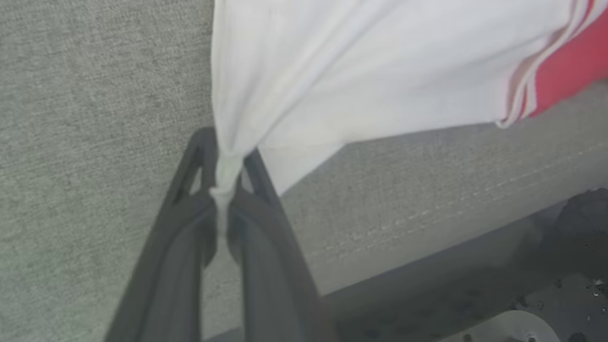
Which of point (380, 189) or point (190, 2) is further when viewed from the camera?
point (380, 189)

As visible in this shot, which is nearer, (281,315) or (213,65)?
(281,315)

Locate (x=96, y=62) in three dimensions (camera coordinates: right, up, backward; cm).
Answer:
(-7.0, 3.7, -13.1)

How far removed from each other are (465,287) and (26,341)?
16.91 inches

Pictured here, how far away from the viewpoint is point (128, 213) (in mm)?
140

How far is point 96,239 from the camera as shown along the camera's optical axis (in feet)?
0.451

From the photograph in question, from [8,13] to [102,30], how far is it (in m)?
0.032

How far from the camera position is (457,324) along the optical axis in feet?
1.400

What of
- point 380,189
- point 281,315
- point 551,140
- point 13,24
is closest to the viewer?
point 281,315

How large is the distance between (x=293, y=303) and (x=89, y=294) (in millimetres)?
105

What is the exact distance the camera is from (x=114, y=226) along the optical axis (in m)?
0.139

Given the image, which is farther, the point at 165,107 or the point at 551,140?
the point at 551,140

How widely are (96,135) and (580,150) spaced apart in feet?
0.707

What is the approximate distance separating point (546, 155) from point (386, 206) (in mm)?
84

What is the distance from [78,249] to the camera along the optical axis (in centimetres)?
13.6

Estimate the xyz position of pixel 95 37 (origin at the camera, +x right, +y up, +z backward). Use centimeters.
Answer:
(-7.1, 4.5, -13.0)

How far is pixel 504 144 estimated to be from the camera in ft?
0.643

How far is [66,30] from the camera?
12.7 centimetres

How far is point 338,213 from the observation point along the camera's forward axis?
17.2 cm

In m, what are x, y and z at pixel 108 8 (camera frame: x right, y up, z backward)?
(-0.067, 0.056, -0.131)

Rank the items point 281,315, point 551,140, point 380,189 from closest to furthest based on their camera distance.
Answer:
point 281,315, point 380,189, point 551,140

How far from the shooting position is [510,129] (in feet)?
0.638

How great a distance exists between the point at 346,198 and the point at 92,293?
0.325ft
